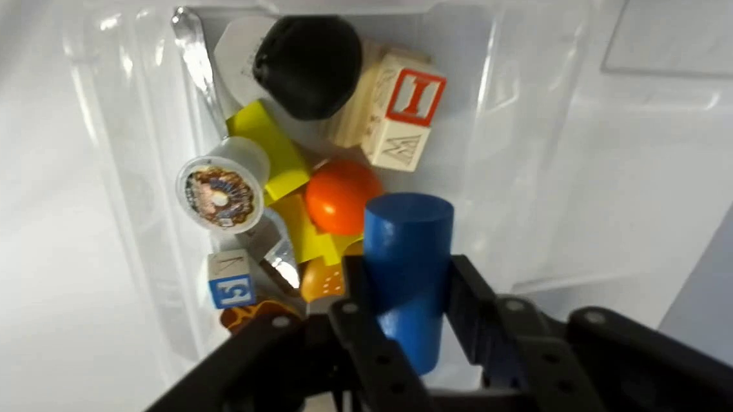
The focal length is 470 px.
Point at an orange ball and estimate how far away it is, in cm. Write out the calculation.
Pixel: (342, 186)
Edge pixels: (323, 230), (358, 163)
Size in pixels = √((358 − 323)² + (230 − 163)²) = 76 px
Actual size ≈ 5.1 cm
Distance from the camera = focal length × actual size / size in pixels = 470 × 5.1 / 76 = 31.5 cm
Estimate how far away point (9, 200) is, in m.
0.30
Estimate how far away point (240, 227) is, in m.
0.28
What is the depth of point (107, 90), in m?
0.28
